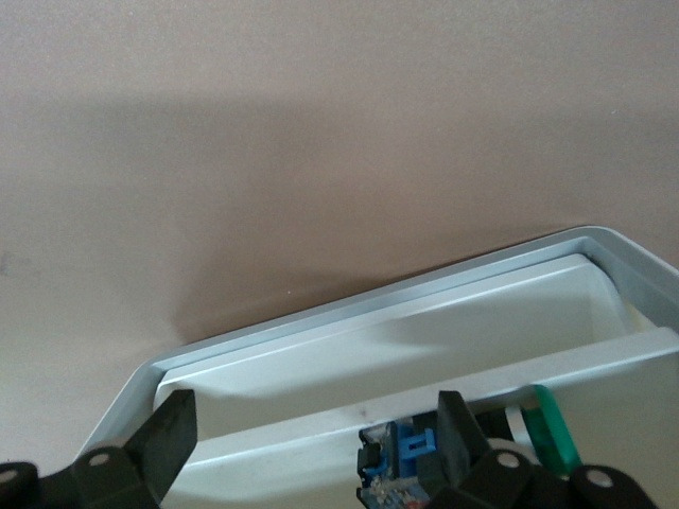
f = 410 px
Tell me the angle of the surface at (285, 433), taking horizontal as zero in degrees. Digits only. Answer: 79
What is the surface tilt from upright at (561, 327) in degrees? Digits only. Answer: 88
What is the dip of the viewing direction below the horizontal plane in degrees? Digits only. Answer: 63
